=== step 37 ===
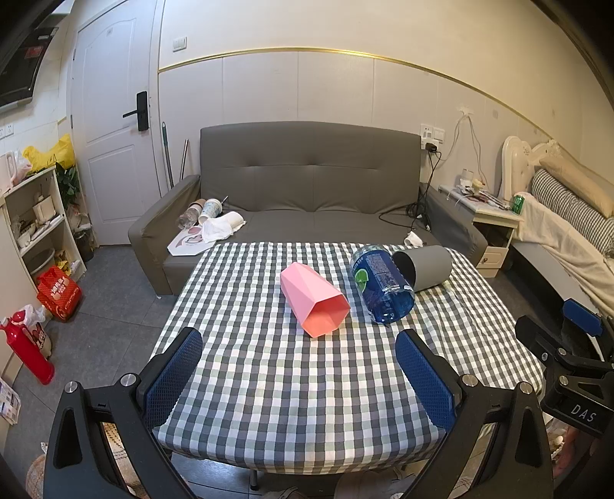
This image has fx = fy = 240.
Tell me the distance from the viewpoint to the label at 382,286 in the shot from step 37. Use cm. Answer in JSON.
{"result_cm": 28.2}

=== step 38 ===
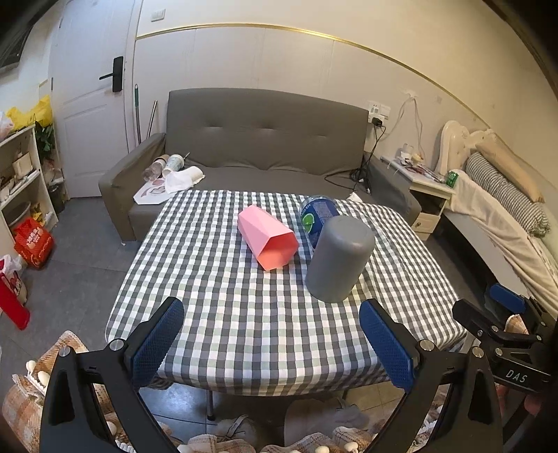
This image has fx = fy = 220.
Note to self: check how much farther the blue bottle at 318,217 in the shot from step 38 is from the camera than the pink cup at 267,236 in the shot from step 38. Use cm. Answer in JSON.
{"result_cm": 5.2}

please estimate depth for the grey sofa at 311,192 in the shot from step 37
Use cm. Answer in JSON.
{"result_cm": 113.1}

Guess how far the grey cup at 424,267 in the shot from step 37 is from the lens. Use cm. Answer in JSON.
{"result_cm": 32.7}

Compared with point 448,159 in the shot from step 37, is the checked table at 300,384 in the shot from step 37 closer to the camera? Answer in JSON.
{"result": true}

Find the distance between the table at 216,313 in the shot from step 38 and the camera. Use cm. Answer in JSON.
{"result_cm": 24.4}

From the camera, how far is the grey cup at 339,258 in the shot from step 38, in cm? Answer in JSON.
{"result_cm": 23.2}

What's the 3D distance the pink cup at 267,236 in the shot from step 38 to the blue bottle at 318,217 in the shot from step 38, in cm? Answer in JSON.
{"result_cm": 9.9}

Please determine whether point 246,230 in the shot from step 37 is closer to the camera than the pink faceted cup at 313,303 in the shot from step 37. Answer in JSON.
{"result": false}

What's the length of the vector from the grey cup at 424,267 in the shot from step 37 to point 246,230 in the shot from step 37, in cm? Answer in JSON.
{"result_cm": 77.5}

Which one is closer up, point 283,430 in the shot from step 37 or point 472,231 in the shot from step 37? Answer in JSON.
{"result": "point 283,430 in the shot from step 37"}

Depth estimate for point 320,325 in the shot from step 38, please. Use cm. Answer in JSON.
{"result_cm": 24.6}

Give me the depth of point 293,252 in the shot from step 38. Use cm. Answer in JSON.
{"result_cm": 32.0}

